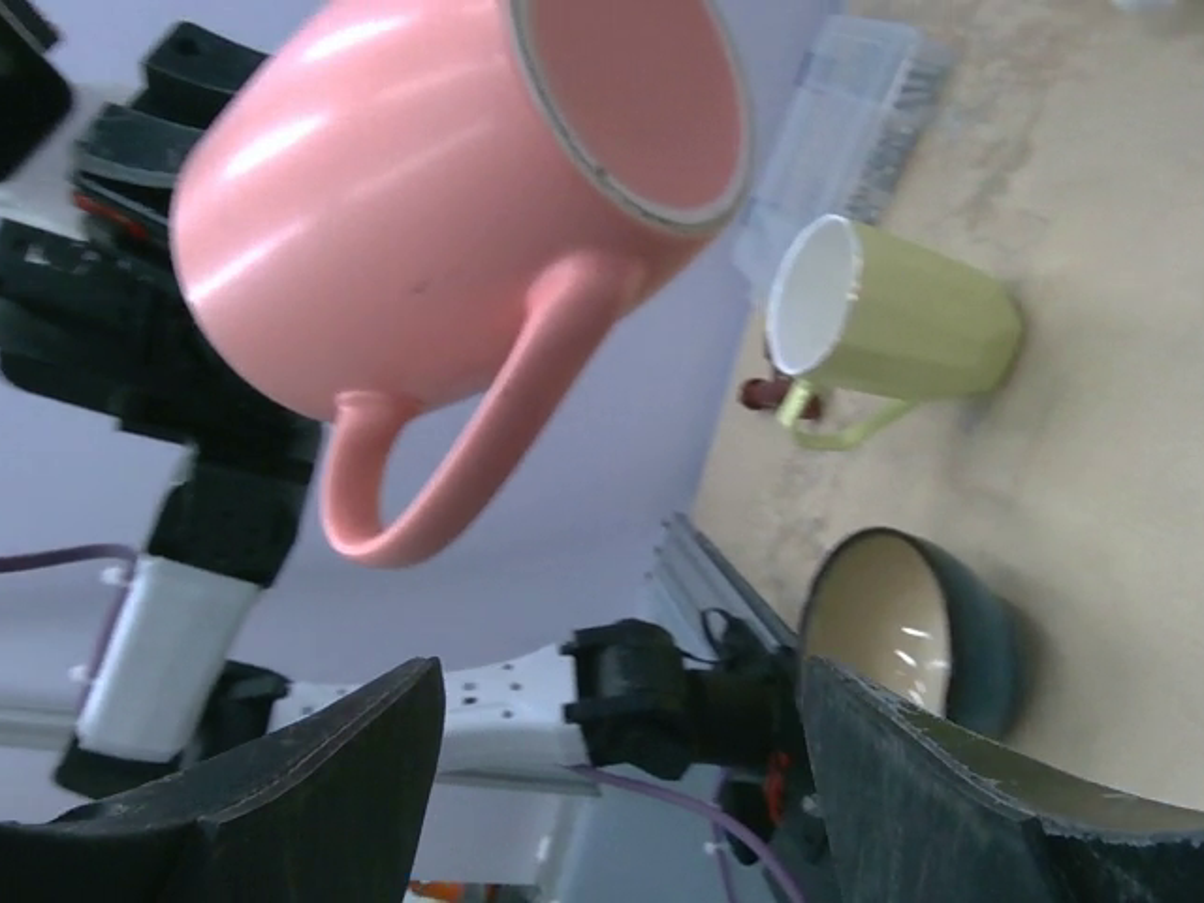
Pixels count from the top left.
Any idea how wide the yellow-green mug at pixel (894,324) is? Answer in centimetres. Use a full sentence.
From the image, the width of the yellow-green mug at pixel (894,324) is estimated at 12.0 centimetres.
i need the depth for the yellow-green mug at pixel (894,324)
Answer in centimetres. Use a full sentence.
In this image, the depth of the yellow-green mug at pixel (894,324) is roughly 38.8 centimetres.
